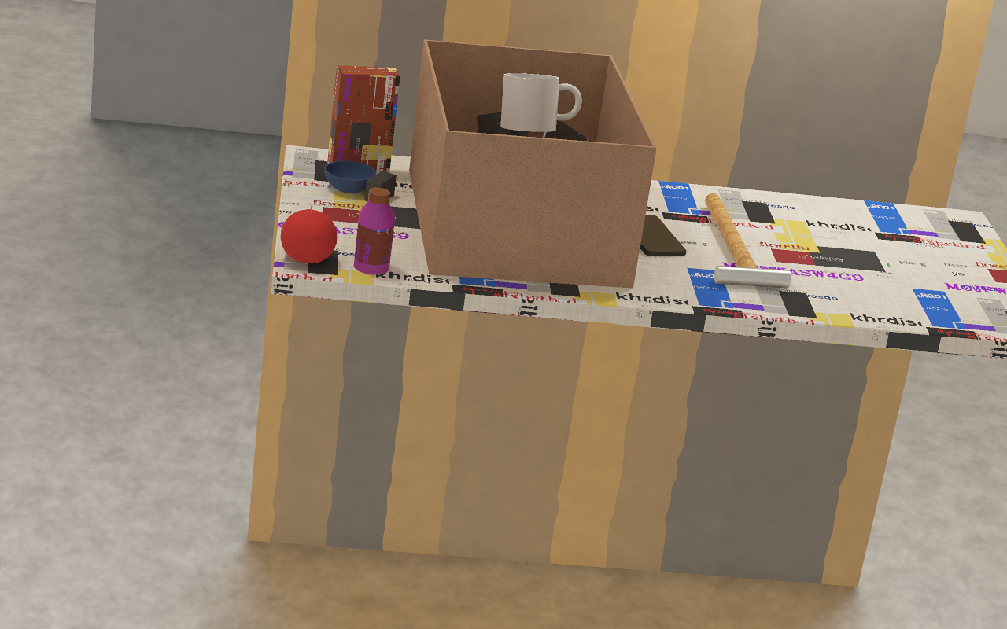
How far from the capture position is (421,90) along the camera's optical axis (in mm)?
3267

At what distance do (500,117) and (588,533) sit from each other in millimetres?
1086

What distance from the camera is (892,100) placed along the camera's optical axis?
12.018 feet

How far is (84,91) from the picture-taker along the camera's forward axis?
6.03 meters

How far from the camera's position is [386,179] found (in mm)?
3224

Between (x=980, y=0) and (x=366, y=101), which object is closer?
(x=366, y=101)

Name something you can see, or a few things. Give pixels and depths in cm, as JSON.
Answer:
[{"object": "bottle", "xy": [374, 233], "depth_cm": 296.0}, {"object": "hammer", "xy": [741, 255], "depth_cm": 316.1}]

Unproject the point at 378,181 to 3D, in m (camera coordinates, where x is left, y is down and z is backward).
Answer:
(0.191, -0.204, -3.214)

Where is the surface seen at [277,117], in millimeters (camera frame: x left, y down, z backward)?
(633, -551, -5869)

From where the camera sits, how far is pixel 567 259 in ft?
9.93

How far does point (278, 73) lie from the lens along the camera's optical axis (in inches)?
228.89

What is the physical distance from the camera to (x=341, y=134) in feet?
10.72

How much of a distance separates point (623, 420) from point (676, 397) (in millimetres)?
107

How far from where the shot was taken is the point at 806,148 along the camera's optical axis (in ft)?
12.12

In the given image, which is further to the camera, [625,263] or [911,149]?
[911,149]

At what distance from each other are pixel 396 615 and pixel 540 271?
3.347ft

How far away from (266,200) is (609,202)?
259.7 cm

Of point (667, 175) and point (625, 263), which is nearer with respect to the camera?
point (625, 263)
